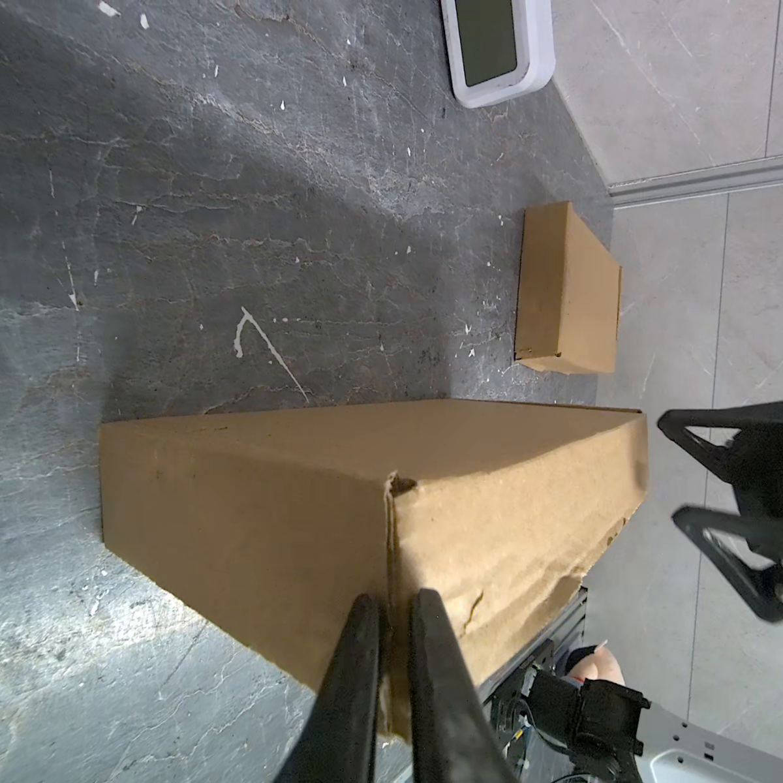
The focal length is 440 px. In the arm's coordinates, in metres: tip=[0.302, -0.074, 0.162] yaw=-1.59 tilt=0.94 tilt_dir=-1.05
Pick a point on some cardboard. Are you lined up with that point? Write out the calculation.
Cardboard: pixel (276, 512)
Spot straight below the gripper: (341, 598)
Error right in the image ≈ -0.005 m
Error up in the image ≈ 0.017 m
Image right, in the arm's axes = (cos(yaw), sin(yaw)) = (cos(-1.59), sin(-1.59)) = (-0.019, -1.000)
Image up, in the arm's axes = (-sin(yaw), cos(yaw)) = (1.000, -0.019)
Move = error right · image right + error up · image up = -0.005 · (-0.019, -1.000) + 0.017 · (1.000, -0.019) = (0.017, 0.005) m
Goal = tip + move = (0.302, -0.074) + (0.017, 0.005) = (0.319, -0.069) m
Distance to move = √(0.017² + 0.005²) = 0.018 m
Lined up (within 0.02 m)? 0.018 < 0.02, so yes
